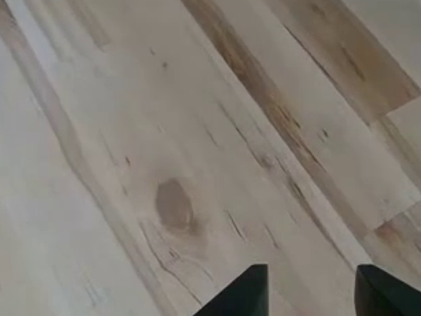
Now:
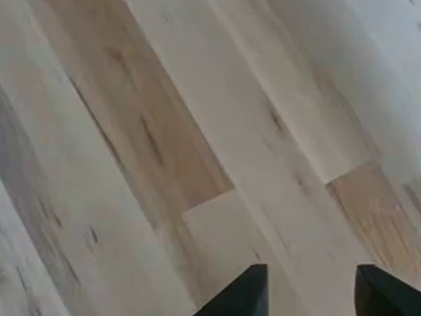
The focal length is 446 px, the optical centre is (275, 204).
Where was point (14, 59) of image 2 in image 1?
[244, 18]
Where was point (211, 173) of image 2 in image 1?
[404, 84]
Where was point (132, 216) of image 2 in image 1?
[349, 118]
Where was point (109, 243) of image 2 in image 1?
[336, 138]
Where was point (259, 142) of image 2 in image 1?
out of view
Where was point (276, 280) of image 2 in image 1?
out of view
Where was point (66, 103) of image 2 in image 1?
[285, 43]
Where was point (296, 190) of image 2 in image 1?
out of view
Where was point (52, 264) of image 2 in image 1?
[299, 153]
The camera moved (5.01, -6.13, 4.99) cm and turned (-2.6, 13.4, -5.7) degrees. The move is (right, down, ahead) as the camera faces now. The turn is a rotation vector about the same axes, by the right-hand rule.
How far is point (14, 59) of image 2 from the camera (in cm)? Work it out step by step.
Same point in image 1: (244, 18)
Lens distortion: small
Corrected for the turn = (244, 18) rotated by (2.6, -13.4, 5.7) degrees = (155, -22)
Shift in x = 155 - 14 = 141 px
Pixels from centre = 155 - 275 = -120 px
Depth = (focal length * move right - pixels from centre * move ahead) / shift = (446 * 5.01 - (-120) * 4.99) / 141 = (2234.46 - (-598.8)) / 141 = 2833.26 / 141 = 20.1 cm
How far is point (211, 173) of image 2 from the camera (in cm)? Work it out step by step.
Same point in image 1: (404, 84)
Lens distortion: small
Corrected for the turn = (404, 84) rotated by (2.6, -13.4, 5.7) degrees = (309, 75)
Shift in x = 309 - 211 = 98 px
Pixels from centre = 309 - 275 = 34 px
Depth = (focal length * move right - pixels from centre * move ahead) / shift = (446 * 5.01 - 34 * 4.99) / 98 = (2234.46 - 169.66) / 98 = 2064.8 / 98 = 21.1 cm
